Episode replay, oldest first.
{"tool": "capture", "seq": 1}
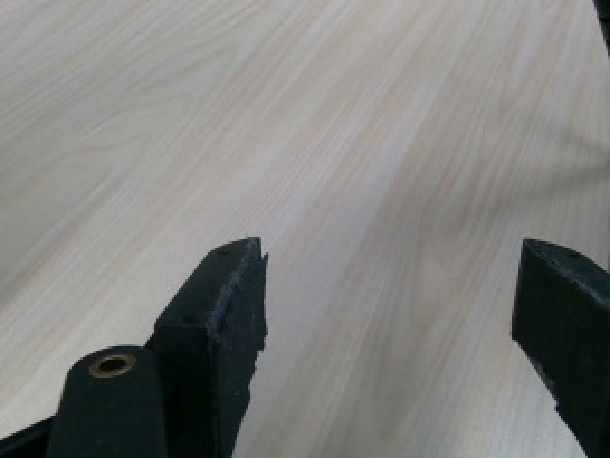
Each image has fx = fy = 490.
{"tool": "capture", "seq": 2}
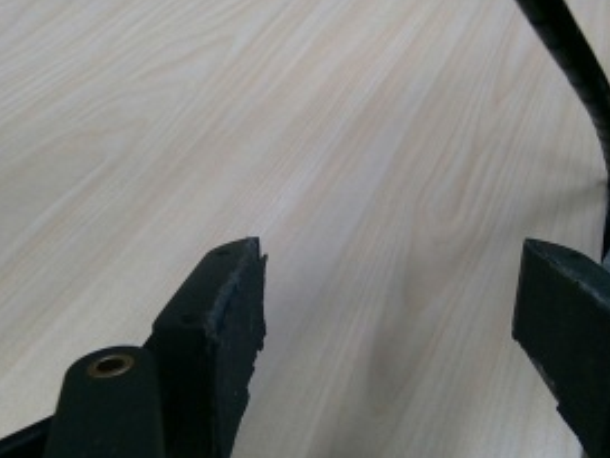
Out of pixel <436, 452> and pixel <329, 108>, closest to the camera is pixel <436, 452>.
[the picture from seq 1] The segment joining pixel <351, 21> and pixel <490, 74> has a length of 103 mm.
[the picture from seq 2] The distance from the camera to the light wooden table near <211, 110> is 266 mm.
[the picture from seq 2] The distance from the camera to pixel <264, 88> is 279 mm.
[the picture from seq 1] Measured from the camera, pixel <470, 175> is 240 mm away.
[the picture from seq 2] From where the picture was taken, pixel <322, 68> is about 293 mm away.
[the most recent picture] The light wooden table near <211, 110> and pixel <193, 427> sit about 216 mm from each other.
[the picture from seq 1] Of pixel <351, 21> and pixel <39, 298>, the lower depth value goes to pixel <39, 298>.
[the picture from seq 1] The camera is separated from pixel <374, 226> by 219 mm.
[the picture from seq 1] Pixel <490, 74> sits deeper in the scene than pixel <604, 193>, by 65 mm.
